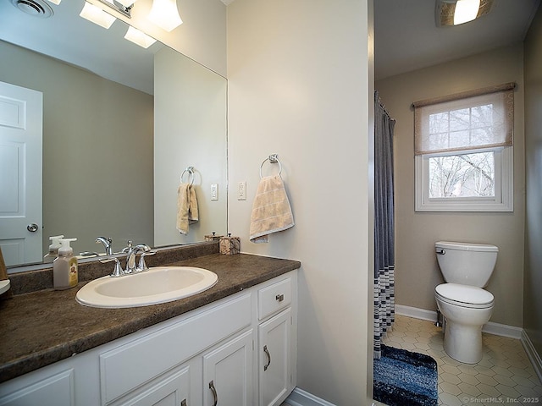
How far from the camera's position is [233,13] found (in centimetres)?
175

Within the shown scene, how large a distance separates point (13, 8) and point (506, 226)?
132 inches

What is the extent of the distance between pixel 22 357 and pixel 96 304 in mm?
255

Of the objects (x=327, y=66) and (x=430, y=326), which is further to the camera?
(x=430, y=326)

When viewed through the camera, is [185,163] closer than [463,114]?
Yes

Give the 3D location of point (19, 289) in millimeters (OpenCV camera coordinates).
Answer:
(-898, 309, 881)

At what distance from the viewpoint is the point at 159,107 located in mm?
1427

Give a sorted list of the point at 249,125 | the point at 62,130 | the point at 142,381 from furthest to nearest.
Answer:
the point at 249,125
the point at 62,130
the point at 142,381

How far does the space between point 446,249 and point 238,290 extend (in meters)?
2.09

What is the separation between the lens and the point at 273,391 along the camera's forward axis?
124 centimetres

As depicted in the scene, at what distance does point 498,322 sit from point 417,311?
61 centimetres

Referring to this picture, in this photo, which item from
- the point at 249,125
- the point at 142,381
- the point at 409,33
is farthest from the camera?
the point at 409,33

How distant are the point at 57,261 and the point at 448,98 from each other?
3075mm

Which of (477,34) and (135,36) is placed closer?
(135,36)

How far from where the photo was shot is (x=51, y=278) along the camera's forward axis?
952mm

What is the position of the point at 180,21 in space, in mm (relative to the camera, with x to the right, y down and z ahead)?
(-503, -1014, 1379)

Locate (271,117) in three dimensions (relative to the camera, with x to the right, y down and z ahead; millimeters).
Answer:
(3, -538, 1546)

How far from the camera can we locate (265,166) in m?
1.58

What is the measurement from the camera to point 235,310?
102 centimetres

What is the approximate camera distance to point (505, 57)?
2.15m

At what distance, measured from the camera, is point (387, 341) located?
81.5 inches

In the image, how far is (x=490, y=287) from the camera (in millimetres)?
2178

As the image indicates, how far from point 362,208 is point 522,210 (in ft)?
6.03
